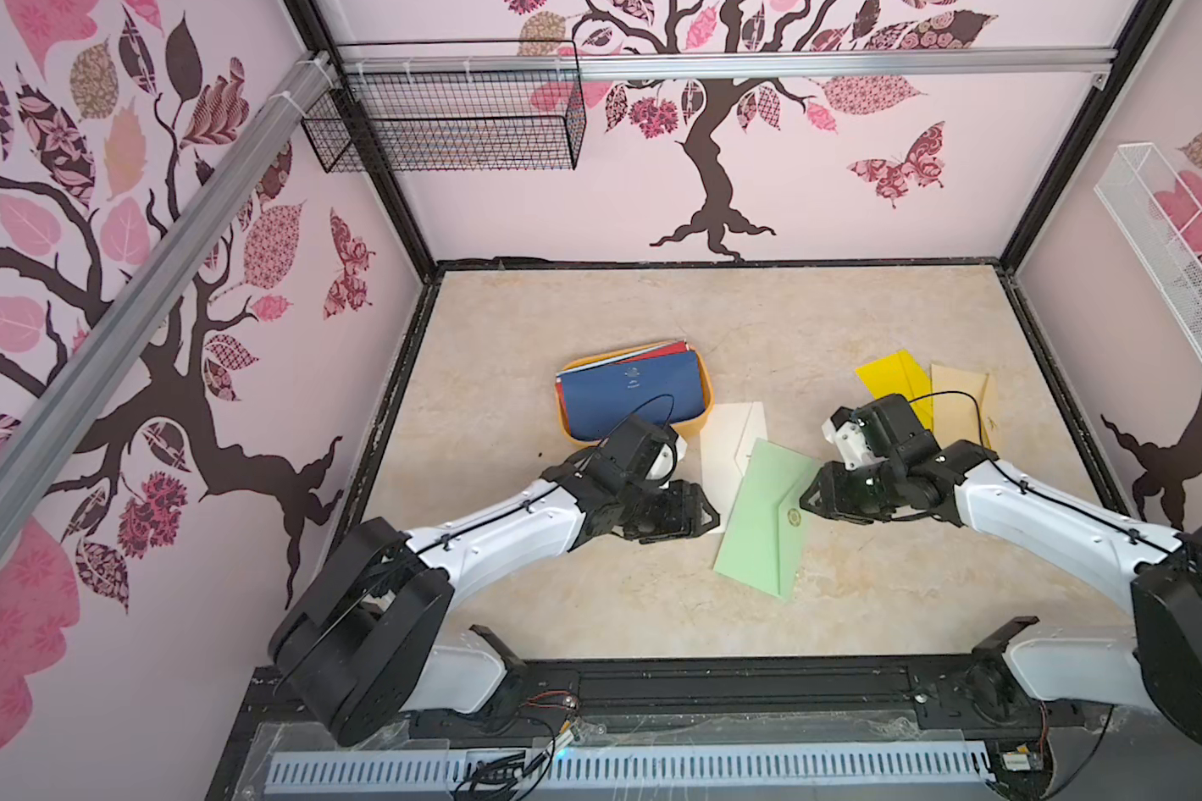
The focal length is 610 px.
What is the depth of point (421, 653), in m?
0.450
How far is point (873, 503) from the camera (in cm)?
74.1
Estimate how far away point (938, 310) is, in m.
1.182
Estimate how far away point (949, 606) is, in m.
0.828
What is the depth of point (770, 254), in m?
1.263
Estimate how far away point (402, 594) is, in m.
0.432
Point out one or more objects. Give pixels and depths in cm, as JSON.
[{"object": "black base rail", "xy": [923, 702], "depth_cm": 74.4}, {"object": "white cable duct", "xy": [517, 774], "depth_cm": 68.8}, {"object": "black wire basket", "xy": [352, 128], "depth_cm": 100.0}, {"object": "white wire shelf", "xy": [1200, 291], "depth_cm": 82.1}]
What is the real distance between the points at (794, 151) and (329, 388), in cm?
87.1
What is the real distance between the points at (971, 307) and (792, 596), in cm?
66.8
